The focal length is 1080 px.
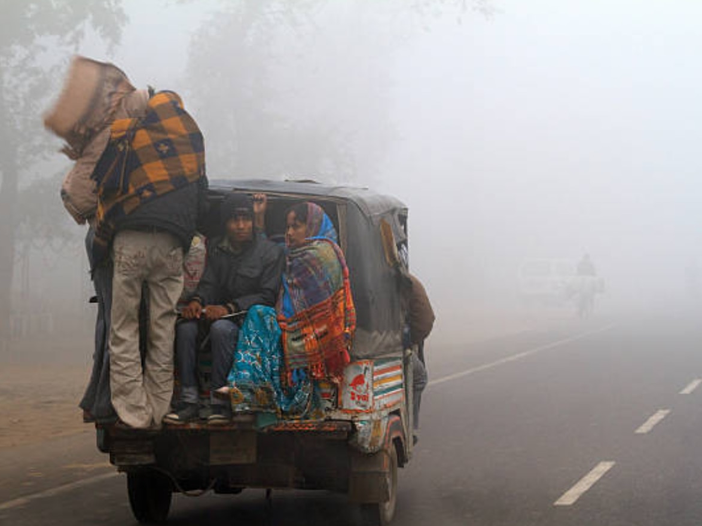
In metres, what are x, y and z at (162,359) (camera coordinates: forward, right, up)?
(6.25, -1.09, -0.56)

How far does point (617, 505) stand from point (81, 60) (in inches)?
186

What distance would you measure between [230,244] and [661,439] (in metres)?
5.82

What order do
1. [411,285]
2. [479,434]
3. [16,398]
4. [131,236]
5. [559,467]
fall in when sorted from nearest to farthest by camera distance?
[131,236], [411,285], [559,467], [479,434], [16,398]

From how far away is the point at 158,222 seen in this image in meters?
6.20

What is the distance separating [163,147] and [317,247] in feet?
3.53

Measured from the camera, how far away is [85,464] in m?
9.67

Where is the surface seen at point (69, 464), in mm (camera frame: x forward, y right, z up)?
(9726, -2522, -1804)

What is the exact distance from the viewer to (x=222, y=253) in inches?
268

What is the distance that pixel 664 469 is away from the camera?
9122 mm

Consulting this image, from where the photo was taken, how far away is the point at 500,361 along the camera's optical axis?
20224 millimetres

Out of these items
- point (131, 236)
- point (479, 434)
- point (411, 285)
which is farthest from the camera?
point (479, 434)

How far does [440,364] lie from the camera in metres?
20.1

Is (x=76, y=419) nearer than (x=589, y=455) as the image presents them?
No

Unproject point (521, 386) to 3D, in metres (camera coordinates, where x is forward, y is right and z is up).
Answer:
(15.94, 2.51, -1.81)

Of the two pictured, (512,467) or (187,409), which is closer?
(187,409)

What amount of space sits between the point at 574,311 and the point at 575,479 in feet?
120

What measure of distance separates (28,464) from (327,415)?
4556mm

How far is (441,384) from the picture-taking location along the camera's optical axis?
1632 cm

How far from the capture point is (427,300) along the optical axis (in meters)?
8.15

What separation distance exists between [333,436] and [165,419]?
3.20 feet

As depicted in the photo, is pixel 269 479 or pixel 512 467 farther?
pixel 512 467

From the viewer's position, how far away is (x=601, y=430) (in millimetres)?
11442
